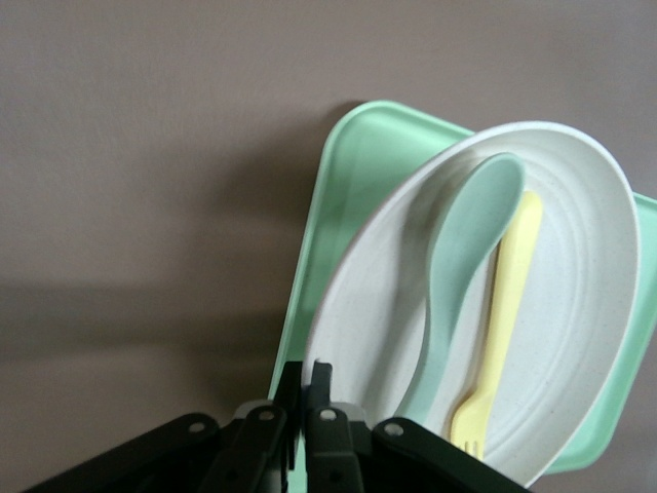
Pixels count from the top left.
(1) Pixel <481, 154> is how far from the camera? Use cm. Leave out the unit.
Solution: 16.2
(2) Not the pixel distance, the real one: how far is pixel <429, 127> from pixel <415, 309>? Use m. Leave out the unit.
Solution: 0.111
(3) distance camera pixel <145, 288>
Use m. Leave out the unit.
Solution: 0.194
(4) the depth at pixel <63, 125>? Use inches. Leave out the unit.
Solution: 6.5
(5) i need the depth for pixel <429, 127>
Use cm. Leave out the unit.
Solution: 23.1
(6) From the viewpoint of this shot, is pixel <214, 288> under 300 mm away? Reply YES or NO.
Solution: YES
